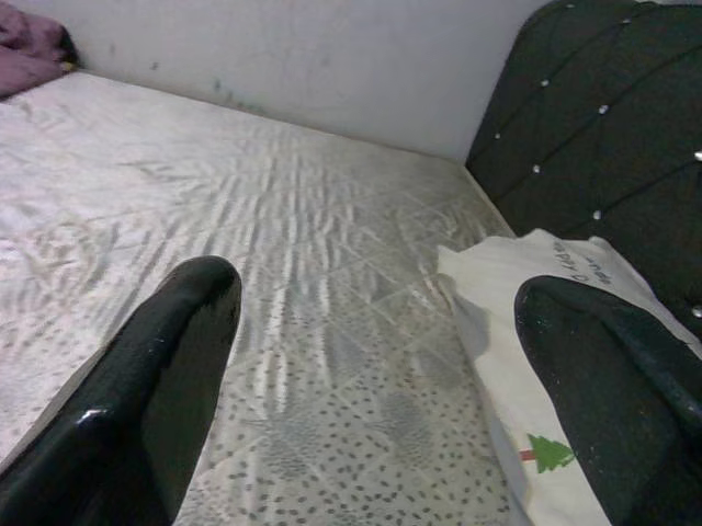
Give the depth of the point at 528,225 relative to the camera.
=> The z-distance from the camera to the point at 528,225 is 109.2 centimetres.
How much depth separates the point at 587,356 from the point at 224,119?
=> The point at 224,119 sits deeper in the scene than the point at 587,356, by 120.1 centimetres.
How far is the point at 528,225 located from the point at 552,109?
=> Measured point to point, the point at 528,225 and the point at 552,109 are 28.9 centimetres apart.
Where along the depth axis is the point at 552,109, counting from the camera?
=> The distance from the camera to the point at 552,109 is 107.8 centimetres.
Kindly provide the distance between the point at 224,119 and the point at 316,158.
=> The estimated distance from the point at 316,158 to the point at 224,119 is 30.6 centimetres.
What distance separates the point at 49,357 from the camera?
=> The estimated depth of the point at 49,357 from the camera is 49.8 centimetres.
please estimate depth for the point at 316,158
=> The point at 316,158 sits 121.8 centimetres from the camera.
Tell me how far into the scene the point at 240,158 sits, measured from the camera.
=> Looking through the camera, the point at 240,158 is about 108.4 centimetres away.
